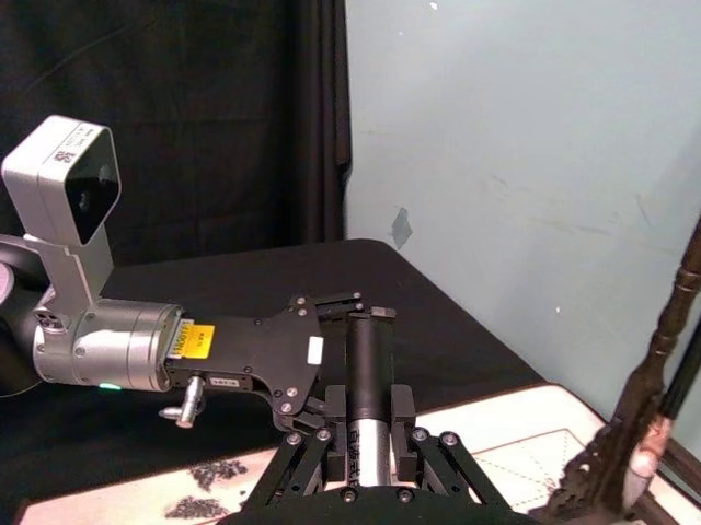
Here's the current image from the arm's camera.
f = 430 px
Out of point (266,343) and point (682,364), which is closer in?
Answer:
point (682,364)
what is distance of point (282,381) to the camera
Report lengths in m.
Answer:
0.269
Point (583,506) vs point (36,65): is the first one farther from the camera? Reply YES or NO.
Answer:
NO
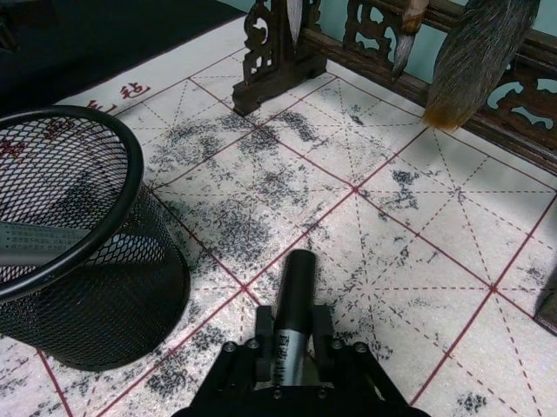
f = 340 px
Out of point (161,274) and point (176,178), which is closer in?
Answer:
point (161,274)
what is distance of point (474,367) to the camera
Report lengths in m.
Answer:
0.168
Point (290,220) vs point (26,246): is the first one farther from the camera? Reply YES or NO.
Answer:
YES
